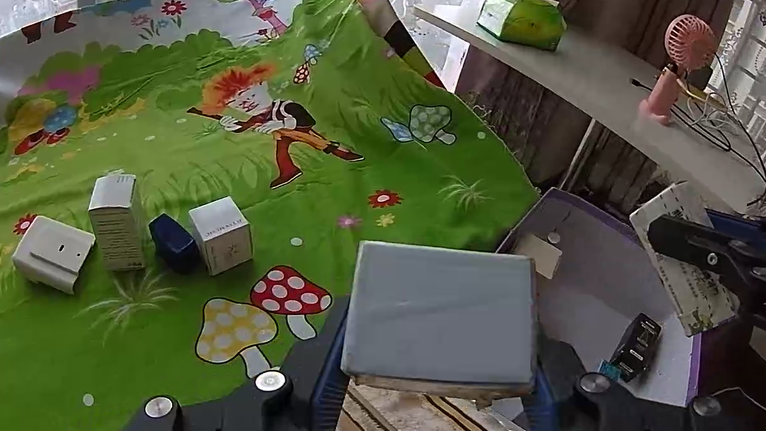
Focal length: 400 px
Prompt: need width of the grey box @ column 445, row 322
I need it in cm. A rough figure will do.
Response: 4 centimeters

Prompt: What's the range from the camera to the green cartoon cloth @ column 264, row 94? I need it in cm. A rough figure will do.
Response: 50 centimeters

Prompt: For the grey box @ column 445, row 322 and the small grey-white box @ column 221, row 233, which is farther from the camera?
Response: the small grey-white box

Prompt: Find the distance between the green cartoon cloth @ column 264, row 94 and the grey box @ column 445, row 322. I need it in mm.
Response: 504 millimeters

